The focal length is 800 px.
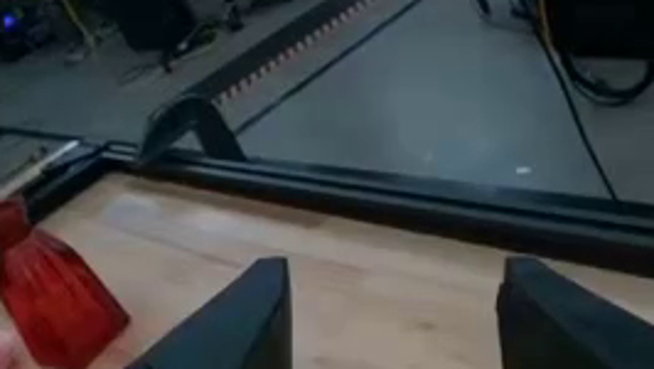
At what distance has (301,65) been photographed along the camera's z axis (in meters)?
3.560

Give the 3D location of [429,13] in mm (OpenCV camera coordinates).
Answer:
(445, -745, 3458)

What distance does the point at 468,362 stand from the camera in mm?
371

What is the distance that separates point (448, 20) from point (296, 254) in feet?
9.566

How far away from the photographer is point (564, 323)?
0.277 ft

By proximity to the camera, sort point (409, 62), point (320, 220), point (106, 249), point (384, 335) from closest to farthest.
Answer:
point (384, 335), point (320, 220), point (106, 249), point (409, 62)

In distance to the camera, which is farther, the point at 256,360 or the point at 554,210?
the point at 554,210

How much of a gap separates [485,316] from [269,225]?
21.3 cm

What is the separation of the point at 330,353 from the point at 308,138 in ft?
7.934

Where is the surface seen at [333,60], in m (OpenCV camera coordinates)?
(0.028, -0.539, 3.451)

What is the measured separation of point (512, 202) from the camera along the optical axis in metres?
0.442

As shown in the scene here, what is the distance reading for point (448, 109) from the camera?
2.570 metres

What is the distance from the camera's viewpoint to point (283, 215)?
22.50 inches

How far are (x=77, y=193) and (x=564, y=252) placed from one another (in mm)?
533

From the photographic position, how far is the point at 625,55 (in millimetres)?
2244

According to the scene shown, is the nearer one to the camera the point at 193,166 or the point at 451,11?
the point at 193,166

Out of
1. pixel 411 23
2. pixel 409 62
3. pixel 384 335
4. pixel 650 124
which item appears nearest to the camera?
pixel 384 335

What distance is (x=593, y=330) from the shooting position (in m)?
0.082

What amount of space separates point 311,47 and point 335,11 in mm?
452

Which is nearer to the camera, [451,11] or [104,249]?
[104,249]

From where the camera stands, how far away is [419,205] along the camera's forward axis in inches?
18.83

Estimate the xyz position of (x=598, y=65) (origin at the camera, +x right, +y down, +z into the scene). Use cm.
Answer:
(80.1, -35.2, 234.3)

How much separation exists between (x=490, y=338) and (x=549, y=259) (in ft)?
0.194
